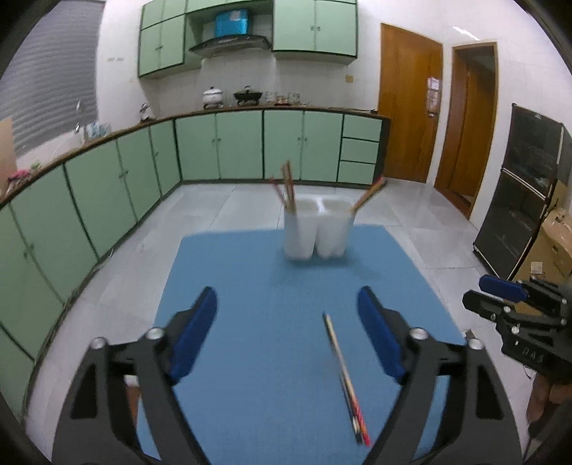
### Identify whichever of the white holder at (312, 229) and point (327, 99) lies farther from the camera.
point (327, 99)

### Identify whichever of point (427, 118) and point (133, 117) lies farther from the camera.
point (427, 118)

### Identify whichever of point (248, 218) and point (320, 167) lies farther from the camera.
point (320, 167)

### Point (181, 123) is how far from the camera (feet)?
6.0

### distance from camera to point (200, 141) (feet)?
6.3

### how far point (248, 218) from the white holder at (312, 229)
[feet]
4.0

